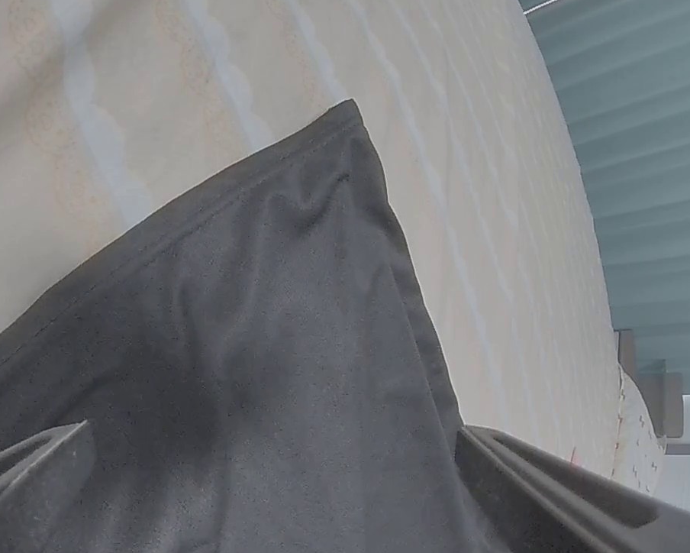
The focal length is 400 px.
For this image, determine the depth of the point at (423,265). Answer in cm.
Close to 29.4 cm.
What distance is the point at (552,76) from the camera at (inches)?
48.0 in or so.
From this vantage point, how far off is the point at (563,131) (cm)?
Around 96.1 cm.
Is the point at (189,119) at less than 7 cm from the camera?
no
